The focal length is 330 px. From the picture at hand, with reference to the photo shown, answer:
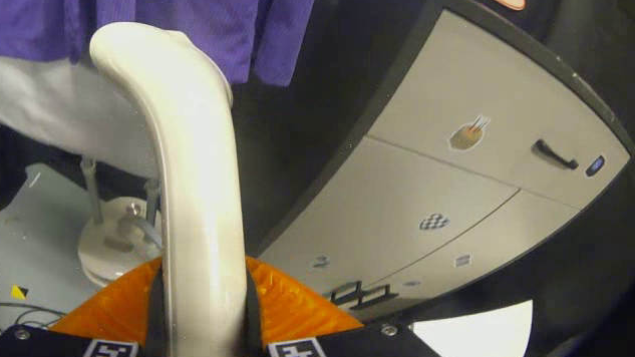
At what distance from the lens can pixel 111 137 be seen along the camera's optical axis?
250 mm

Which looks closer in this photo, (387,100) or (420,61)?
(420,61)

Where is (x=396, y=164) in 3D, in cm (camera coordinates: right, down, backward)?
(8.5, -1.3, -34.4)

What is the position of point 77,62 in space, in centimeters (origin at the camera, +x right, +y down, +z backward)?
(-17.9, -9.9, -18.6)

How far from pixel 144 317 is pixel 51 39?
23.9 cm

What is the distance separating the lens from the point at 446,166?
342mm

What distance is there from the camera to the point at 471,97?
0.27m

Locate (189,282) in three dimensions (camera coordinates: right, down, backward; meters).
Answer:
(-0.041, 0.043, -0.105)

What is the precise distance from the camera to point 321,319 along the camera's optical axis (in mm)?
101

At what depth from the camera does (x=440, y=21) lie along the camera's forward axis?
0.685 feet

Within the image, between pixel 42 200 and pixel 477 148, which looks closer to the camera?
pixel 477 148

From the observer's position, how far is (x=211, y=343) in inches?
3.75

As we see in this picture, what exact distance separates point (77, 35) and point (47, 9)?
0.05m

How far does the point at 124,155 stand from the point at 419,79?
274 millimetres

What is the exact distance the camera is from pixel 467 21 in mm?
207

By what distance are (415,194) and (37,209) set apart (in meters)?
1.35

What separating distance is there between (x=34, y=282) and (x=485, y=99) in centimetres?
138.7

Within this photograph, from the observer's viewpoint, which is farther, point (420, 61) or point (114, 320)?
point (420, 61)

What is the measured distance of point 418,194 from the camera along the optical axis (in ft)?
1.27

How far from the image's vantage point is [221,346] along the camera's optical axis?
9.6cm

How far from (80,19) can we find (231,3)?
112 millimetres

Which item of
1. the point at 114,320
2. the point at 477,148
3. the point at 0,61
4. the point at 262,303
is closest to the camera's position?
the point at 114,320

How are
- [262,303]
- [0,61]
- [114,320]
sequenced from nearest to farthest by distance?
1. [114,320]
2. [262,303]
3. [0,61]
